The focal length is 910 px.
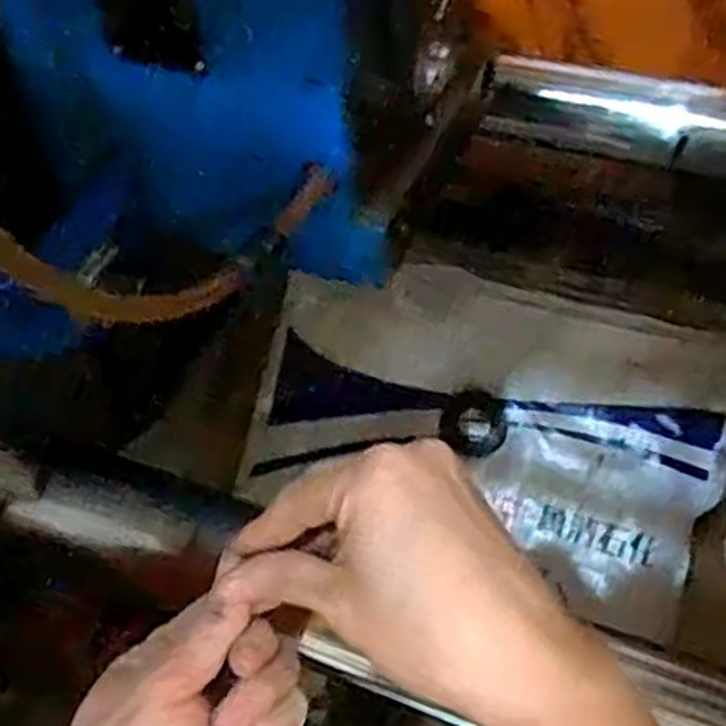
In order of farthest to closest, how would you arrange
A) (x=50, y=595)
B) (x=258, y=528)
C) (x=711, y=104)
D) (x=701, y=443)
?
(x=701, y=443) → (x=711, y=104) → (x=50, y=595) → (x=258, y=528)

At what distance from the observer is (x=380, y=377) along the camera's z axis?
1.062 m

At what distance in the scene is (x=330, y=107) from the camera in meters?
0.522

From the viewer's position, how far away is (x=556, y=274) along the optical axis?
994 mm

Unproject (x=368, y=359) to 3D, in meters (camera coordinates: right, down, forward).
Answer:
(0.006, -0.004, 1.049)

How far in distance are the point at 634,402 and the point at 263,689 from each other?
2.482 ft

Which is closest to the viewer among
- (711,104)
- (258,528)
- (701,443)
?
(258,528)

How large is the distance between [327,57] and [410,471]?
0.305 meters

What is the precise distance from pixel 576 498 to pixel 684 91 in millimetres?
456

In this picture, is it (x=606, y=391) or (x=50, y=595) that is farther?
(x=606, y=391)

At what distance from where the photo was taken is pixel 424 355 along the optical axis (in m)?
1.046

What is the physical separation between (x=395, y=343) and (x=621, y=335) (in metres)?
0.248

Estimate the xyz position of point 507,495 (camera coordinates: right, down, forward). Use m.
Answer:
(0.164, 0.150, 1.028)

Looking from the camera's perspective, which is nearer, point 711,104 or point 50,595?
point 50,595

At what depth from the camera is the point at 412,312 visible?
3.384 feet

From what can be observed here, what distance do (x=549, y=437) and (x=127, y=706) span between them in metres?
0.779

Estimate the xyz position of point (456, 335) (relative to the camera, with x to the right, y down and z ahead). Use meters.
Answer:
(0.105, -0.031, 1.037)

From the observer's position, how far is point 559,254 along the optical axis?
98.8 cm

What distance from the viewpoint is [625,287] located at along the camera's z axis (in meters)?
0.973

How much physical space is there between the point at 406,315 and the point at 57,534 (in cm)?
53.8

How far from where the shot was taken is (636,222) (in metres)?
0.951

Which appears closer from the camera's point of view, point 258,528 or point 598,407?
point 258,528

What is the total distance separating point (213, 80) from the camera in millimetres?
497
